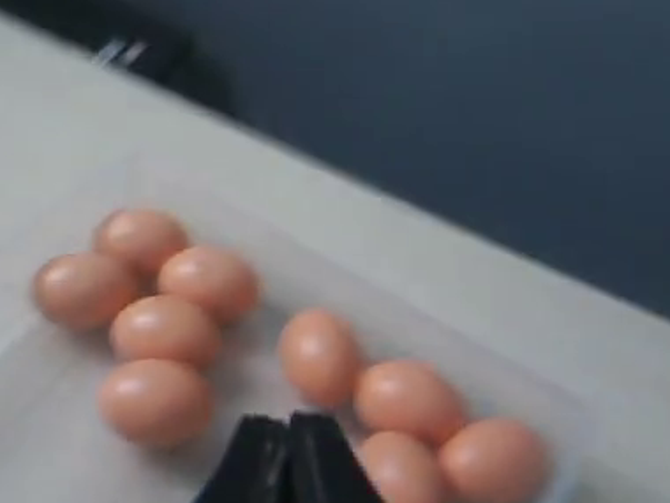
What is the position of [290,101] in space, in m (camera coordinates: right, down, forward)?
(-0.055, -0.184, 1.062)

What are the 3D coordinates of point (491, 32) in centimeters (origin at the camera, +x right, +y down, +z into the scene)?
(15.2, -21.4, 86.1)

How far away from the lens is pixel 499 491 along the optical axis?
41.8 centimetres

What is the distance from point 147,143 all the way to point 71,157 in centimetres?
5.3

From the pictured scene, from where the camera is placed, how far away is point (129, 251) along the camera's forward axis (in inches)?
18.98

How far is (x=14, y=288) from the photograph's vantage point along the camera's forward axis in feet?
1.560

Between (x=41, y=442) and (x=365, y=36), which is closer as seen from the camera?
(x=41, y=442)

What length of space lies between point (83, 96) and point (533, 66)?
445mm

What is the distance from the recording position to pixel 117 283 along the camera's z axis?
0.469 meters

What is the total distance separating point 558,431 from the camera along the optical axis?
442mm

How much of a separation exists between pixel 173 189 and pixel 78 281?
0.091m

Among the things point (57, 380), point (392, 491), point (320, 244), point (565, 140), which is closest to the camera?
point (392, 491)

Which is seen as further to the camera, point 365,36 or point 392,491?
point 365,36

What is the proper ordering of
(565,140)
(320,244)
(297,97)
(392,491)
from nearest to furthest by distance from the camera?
(392,491) → (320,244) → (565,140) → (297,97)

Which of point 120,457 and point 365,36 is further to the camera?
point 365,36

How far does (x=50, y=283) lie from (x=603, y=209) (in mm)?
632

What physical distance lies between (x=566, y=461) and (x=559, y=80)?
0.511 m

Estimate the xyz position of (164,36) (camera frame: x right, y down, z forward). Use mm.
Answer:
(-209, -264, 1057)

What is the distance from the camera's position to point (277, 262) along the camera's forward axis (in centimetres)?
49.9

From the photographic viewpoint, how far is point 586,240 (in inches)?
37.50

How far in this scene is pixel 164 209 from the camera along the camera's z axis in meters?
0.527

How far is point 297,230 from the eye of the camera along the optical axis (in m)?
0.570

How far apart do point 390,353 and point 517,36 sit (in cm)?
47.5
